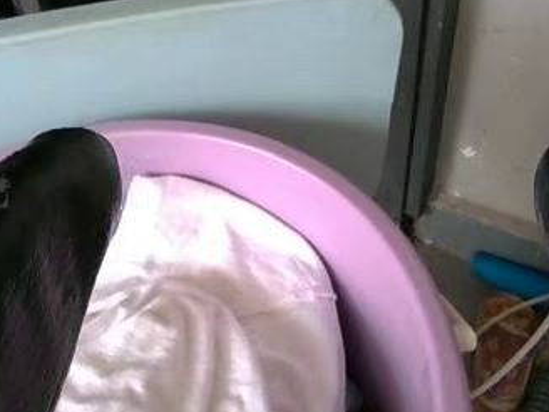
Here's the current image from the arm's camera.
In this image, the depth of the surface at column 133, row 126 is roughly 0.39 meters.
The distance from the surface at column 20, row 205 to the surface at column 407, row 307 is 0.26 meters.
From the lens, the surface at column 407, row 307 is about 0.32 meters away.
